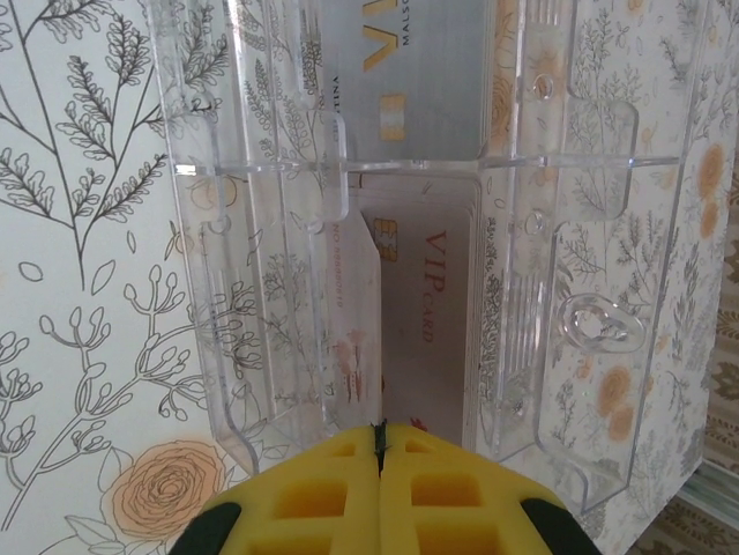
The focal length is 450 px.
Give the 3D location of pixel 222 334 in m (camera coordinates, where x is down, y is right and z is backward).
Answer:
(0.020, -0.053, -0.158)

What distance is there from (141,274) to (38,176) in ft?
0.122

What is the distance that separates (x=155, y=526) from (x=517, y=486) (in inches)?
5.88

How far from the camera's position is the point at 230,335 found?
0.524ft

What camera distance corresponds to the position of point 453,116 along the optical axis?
0.341ft

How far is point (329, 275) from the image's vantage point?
16.4 cm

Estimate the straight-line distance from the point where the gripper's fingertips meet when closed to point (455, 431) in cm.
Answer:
3.9

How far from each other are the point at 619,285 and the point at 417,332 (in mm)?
233

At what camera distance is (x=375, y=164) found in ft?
0.407

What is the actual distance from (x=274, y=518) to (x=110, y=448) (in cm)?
11.2

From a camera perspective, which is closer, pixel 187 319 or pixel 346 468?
pixel 346 468

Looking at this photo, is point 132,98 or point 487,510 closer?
point 487,510

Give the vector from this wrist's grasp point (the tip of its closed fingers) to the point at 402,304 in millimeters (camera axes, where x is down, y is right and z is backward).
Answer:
(-28, 7, -35)

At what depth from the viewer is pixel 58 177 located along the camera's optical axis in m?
0.122

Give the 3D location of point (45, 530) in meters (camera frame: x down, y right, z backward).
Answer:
(0.080, -0.103, -0.141)

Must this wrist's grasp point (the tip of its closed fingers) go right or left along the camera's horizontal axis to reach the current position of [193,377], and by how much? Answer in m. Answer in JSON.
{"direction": "left", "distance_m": 0.063}

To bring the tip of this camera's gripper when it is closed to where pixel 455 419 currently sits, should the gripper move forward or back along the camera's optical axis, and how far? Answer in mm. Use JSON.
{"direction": "forward", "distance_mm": 30}

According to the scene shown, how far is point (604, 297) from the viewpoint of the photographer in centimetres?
29.3

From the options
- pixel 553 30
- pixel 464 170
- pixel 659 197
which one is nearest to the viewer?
pixel 464 170

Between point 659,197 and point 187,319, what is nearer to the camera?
point 187,319

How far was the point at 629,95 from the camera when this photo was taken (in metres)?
0.258

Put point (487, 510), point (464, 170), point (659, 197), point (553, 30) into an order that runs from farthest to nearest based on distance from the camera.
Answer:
point (659, 197)
point (553, 30)
point (464, 170)
point (487, 510)

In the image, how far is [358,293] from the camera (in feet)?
0.469

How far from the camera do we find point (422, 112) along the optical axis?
0.110 m

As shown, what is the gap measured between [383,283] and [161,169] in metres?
0.075

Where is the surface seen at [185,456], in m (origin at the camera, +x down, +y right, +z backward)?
(0.064, -0.067, -0.161)

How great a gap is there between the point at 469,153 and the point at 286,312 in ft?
0.314
